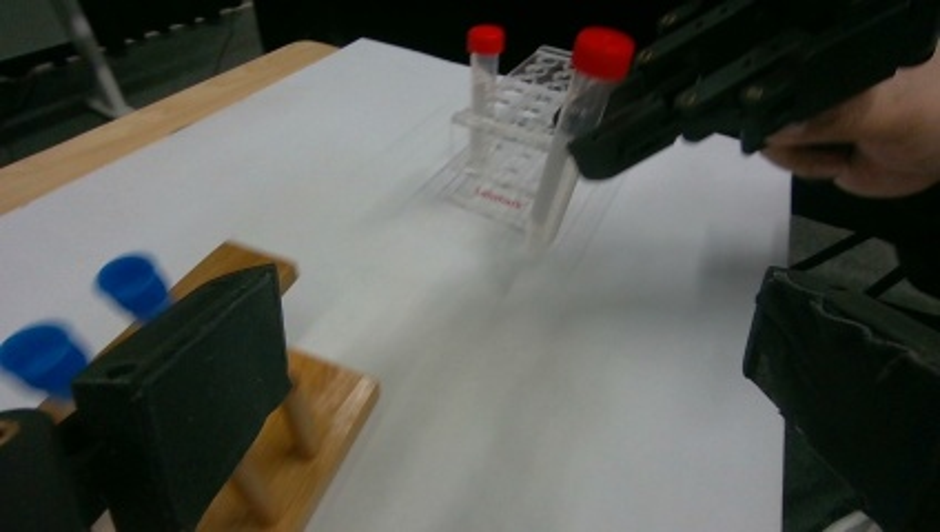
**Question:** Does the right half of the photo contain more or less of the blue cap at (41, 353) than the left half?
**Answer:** less

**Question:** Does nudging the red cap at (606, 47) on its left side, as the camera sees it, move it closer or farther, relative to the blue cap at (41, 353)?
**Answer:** farther

